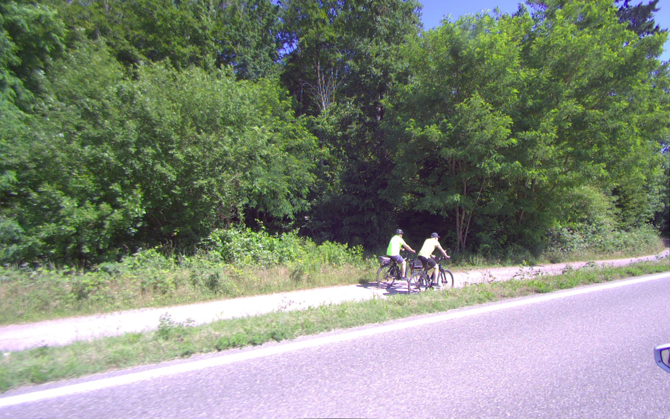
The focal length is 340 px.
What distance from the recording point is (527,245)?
60.5ft

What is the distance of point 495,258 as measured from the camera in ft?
53.3

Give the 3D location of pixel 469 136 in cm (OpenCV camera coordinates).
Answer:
(512, -284, 1338)

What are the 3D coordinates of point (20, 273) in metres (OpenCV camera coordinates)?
(-8.11, 1.50, 8.78)

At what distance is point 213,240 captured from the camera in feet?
38.1

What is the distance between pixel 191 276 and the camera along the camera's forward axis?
30.7 feet

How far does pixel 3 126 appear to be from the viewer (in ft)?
32.7

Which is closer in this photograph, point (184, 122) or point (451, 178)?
point (184, 122)

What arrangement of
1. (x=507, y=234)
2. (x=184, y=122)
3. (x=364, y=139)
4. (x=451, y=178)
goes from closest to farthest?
(x=184, y=122)
(x=451, y=178)
(x=507, y=234)
(x=364, y=139)

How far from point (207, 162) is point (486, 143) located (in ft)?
33.1

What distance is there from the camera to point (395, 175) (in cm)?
1696

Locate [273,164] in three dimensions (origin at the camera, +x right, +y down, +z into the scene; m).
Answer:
(-3.33, -2.33, 17.79)

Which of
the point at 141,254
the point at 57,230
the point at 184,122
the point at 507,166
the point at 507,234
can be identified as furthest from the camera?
the point at 507,234

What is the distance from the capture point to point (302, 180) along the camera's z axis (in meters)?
18.4

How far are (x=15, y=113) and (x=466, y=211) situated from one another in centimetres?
1922

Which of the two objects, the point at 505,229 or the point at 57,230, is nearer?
the point at 57,230

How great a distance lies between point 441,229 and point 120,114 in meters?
15.6

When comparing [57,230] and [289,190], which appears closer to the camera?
[57,230]

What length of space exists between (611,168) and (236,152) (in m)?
15.0

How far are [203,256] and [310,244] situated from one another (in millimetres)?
4446

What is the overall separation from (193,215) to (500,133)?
37.2ft

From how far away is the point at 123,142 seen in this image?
973cm

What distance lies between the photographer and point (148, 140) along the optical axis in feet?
34.4
